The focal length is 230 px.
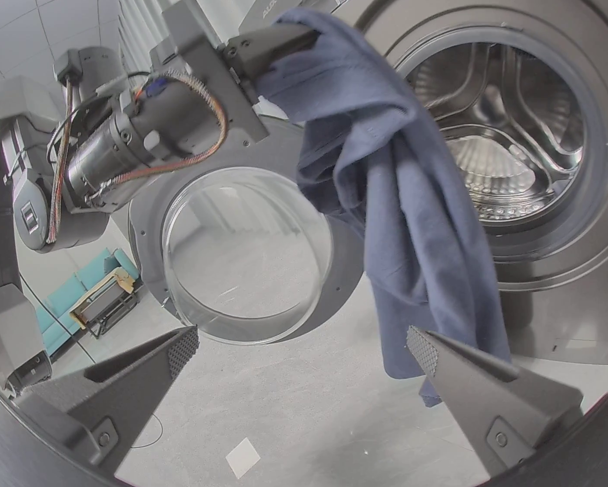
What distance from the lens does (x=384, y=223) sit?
151mm

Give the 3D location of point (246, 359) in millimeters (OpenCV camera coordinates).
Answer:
(-215, 449, 814)

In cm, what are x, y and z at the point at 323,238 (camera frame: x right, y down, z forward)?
(3.3, -0.9, 38.4)

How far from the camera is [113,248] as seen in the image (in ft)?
8.48

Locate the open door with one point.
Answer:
(246, 256)

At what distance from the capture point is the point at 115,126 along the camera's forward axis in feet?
0.33

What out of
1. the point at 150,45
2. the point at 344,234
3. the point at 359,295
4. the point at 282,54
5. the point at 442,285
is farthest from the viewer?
the point at 150,45

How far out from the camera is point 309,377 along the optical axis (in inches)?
25.18

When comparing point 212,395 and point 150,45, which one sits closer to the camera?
point 212,395

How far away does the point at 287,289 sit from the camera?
1.389 feet

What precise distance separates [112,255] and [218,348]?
2.71m

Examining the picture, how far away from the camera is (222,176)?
0.32 m

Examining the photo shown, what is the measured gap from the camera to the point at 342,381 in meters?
0.58

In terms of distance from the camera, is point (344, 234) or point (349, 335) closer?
point (344, 234)

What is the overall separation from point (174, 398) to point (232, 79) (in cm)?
109.8

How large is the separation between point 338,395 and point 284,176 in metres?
0.57

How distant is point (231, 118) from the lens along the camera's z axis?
0.390ft

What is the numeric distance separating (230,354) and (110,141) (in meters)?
0.95
